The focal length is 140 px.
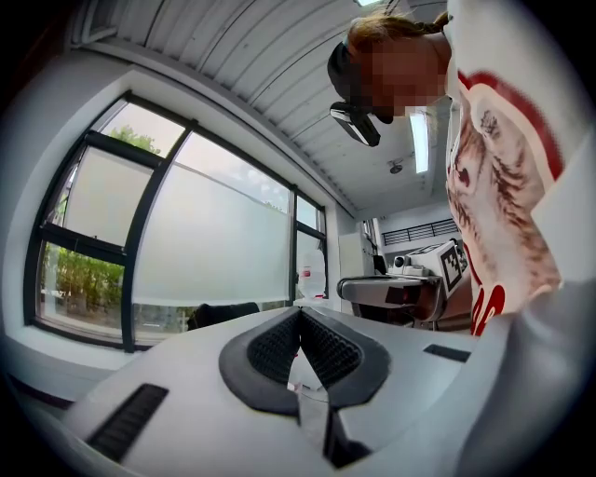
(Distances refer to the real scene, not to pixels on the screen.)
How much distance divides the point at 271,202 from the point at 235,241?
669 millimetres

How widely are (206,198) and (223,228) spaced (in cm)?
35.0

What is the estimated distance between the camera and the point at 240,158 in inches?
55.60

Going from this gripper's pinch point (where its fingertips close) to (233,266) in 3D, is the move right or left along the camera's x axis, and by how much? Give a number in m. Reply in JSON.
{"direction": "left", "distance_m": 0.634}

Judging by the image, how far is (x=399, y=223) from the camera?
171.97 inches

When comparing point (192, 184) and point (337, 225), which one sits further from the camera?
point (337, 225)

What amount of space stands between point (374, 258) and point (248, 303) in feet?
8.265

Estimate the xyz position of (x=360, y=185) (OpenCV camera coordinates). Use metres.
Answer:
(1.051, -0.852, 2.110)

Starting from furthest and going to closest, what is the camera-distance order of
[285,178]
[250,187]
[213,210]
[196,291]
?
[285,178] → [250,187] → [213,210] → [196,291]

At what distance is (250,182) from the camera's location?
1.518 meters

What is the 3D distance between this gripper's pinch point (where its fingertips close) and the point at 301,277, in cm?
115.0

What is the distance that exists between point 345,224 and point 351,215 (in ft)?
1.295

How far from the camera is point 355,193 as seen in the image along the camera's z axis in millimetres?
2296

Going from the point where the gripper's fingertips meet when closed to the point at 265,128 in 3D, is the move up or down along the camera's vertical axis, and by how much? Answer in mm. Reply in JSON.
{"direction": "up", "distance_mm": 1188}

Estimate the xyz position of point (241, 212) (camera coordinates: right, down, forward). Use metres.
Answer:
(-0.603, -0.264, 1.435)

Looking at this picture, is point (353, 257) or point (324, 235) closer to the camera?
point (353, 257)

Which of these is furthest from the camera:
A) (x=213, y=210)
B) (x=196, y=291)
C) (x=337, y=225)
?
(x=337, y=225)

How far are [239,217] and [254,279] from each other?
67.3 centimetres

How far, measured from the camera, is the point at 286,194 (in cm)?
188.4

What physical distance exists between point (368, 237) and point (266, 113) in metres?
2.261

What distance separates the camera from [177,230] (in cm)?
99.4

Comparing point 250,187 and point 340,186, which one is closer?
point 250,187

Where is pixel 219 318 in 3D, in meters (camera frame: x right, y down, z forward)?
(-0.465, 0.483, 0.698)

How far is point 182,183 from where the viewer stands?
1058mm

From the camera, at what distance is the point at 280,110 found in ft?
3.723

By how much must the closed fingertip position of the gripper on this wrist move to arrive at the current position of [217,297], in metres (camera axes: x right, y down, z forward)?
(-0.739, 0.501, 1.004)

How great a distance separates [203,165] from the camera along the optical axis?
3.815 feet
